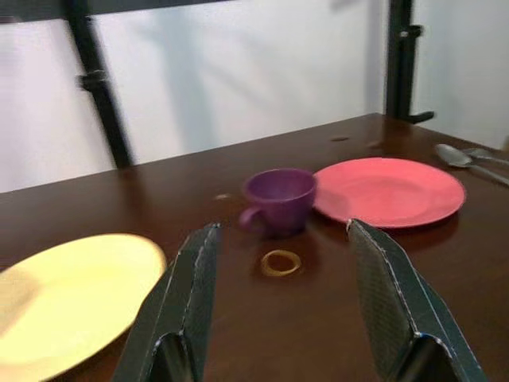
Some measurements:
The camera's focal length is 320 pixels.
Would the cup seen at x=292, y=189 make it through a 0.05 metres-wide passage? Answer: No
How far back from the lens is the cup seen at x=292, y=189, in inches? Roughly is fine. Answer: About 16 inches
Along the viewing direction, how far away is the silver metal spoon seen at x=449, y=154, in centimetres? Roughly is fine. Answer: About 52 centimetres
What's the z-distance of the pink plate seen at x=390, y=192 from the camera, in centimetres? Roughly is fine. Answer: About 44 centimetres
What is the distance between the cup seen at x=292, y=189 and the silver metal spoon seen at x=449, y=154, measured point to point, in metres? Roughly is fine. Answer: About 0.29 metres
